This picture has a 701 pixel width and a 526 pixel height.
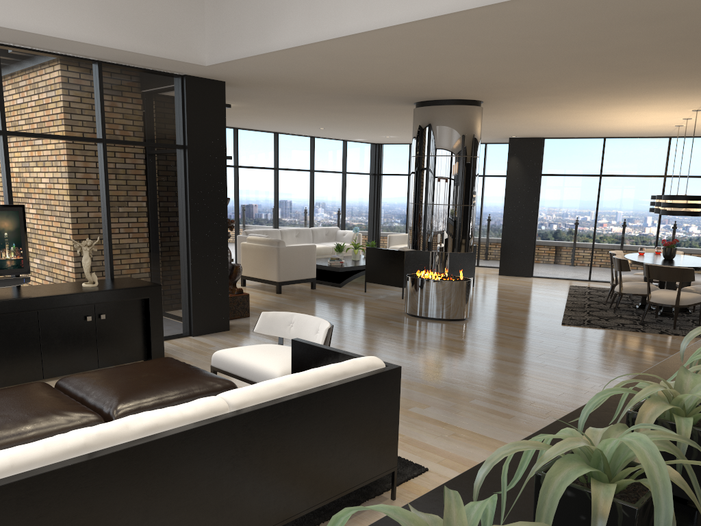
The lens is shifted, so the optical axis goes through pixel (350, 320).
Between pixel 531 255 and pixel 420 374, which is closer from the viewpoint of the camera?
pixel 420 374

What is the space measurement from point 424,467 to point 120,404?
178cm

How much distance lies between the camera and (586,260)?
1191cm

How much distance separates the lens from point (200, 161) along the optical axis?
6.41 meters

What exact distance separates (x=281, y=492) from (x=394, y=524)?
1.69 metres

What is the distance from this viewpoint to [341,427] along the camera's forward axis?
284 centimetres

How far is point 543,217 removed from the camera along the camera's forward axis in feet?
39.6

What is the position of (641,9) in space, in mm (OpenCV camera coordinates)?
(1753, -1880, 3646)

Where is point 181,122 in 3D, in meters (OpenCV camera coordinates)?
(-1.74, -2.05, 6.25)

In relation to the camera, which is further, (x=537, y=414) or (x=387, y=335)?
(x=387, y=335)

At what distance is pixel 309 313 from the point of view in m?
8.14

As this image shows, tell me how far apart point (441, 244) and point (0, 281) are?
16.1ft

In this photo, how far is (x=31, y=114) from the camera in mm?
5258

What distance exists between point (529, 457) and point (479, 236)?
1315 cm

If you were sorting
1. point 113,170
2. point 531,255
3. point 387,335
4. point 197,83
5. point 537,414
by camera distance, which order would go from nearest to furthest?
1. point 537,414
2. point 113,170
3. point 197,83
4. point 387,335
5. point 531,255

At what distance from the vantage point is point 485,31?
4220 mm

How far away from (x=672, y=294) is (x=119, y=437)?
7529 mm

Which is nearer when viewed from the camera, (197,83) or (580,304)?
(197,83)

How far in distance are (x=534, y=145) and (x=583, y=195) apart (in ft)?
4.47

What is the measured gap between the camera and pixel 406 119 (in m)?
9.41

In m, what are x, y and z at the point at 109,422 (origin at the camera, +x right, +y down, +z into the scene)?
(-0.85, 0.36, 2.13)

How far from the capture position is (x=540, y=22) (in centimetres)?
397

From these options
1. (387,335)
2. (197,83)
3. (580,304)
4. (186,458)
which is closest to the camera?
(186,458)
